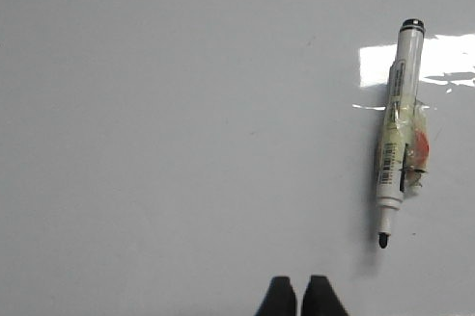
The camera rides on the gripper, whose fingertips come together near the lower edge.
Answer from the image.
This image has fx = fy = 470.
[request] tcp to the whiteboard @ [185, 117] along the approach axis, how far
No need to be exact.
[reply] 0.20 m.
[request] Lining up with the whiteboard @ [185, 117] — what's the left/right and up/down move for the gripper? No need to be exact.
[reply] 0.07 m to the left; 0.00 m up.
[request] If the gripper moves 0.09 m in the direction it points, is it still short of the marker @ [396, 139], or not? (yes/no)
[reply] Yes.
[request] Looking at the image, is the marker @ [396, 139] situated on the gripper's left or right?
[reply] Right.
